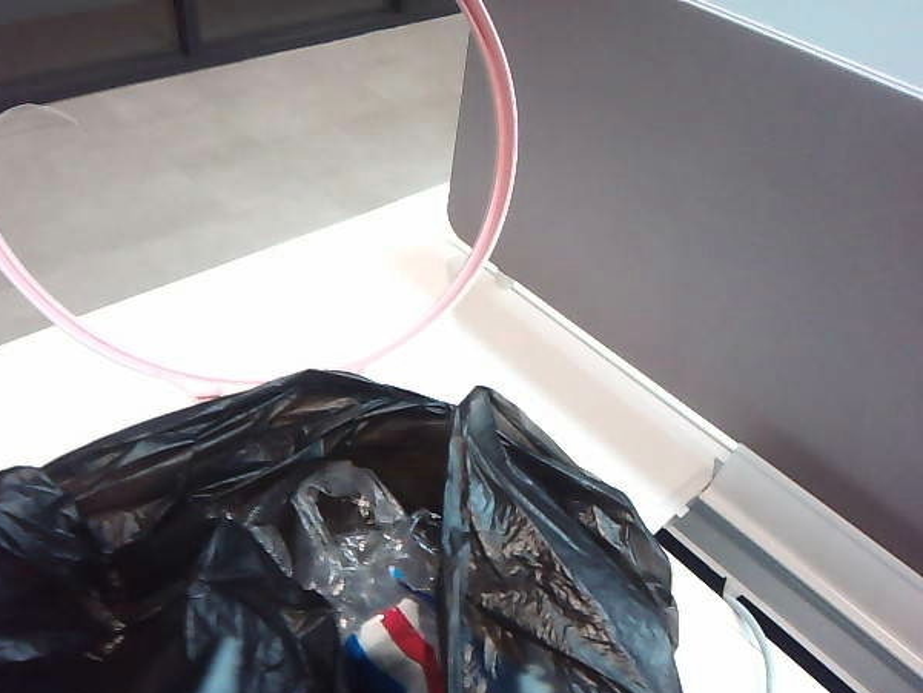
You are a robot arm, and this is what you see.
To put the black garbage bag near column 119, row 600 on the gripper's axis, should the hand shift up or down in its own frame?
down
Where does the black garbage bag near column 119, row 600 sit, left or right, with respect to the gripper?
left
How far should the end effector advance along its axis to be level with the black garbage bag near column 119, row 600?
3.8in
